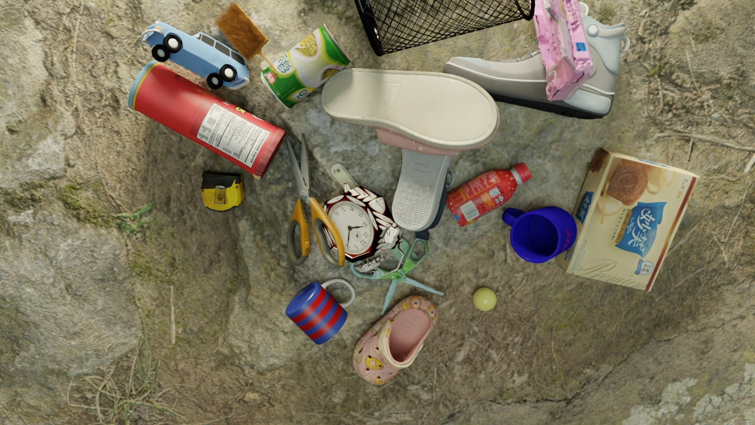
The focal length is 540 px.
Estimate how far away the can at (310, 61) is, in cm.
79.7
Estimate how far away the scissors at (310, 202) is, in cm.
85.3
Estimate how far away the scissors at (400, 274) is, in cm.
92.3
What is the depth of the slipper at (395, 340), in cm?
93.0
